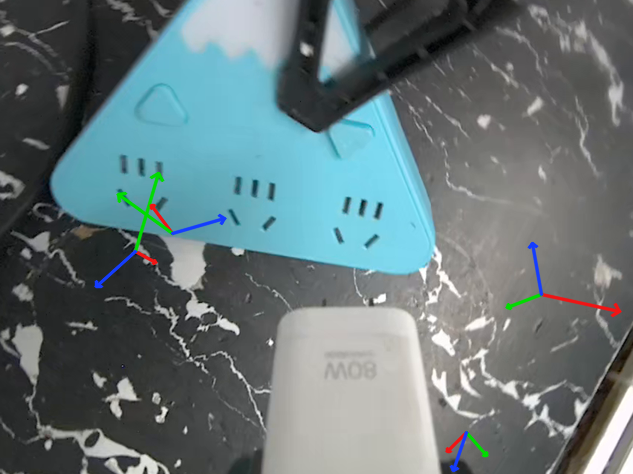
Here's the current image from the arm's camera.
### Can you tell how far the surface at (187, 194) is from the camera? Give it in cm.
About 19.4 cm.

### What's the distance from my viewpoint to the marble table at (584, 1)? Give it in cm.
About 25.6 cm.

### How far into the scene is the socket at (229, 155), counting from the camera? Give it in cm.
About 18.3 cm.

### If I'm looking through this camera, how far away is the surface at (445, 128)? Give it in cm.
About 24.5 cm.

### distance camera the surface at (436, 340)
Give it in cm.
About 24.7 cm.

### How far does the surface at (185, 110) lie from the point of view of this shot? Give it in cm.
About 17.5 cm.

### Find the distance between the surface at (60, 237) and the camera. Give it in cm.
About 22.3 cm.

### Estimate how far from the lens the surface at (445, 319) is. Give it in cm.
About 24.7 cm.

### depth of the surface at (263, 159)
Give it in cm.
About 18.2 cm.

